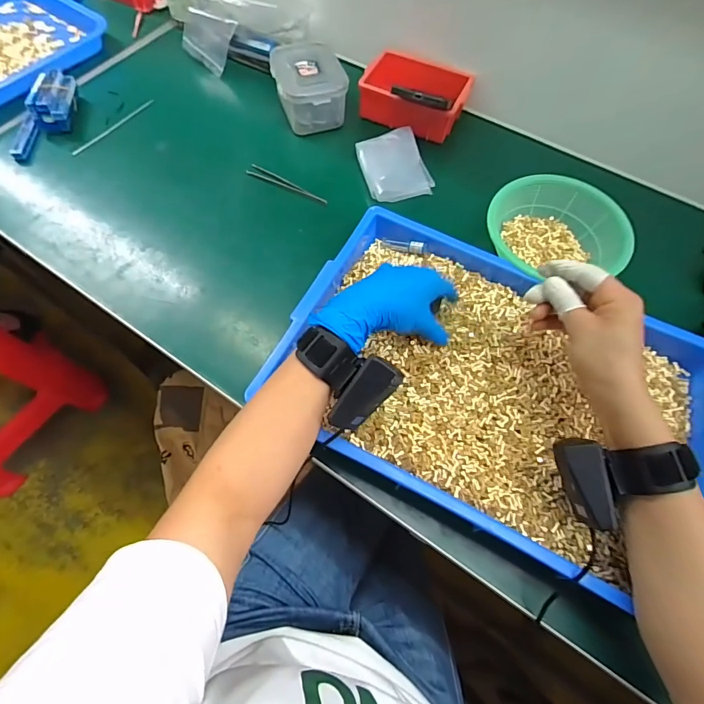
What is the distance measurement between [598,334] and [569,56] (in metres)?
0.867

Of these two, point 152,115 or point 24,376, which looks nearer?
point 152,115

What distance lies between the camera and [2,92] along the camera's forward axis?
1.983 feet

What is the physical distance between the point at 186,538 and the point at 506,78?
119.2 centimetres

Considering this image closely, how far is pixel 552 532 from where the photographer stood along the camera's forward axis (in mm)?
372

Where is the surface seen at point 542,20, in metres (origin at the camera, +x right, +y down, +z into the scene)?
(0.411, -0.719, 0.910)

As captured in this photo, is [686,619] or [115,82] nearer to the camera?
[686,619]

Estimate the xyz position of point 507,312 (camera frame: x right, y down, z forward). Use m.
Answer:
(0.176, -0.045, 0.473)

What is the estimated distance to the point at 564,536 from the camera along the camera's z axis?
14.65 inches

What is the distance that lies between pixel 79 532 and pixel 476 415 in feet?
3.867

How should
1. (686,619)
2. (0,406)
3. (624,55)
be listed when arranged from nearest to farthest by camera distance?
(686,619) < (624,55) < (0,406)

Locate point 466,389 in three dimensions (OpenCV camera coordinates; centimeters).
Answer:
(11.5, 3.8, 41.9)

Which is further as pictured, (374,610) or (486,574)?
(374,610)

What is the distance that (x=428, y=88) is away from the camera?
2.041ft

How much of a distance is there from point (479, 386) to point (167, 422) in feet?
2.973

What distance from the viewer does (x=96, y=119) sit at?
24.09 inches

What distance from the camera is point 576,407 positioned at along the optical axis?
1.376 feet

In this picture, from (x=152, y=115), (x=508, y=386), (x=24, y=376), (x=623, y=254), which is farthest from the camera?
(x=24, y=376)

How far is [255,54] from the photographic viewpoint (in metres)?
0.659

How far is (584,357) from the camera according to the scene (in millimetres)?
354

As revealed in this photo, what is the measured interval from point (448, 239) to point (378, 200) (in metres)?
0.118

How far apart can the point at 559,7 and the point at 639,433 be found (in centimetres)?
98.4

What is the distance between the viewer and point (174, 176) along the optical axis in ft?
1.914
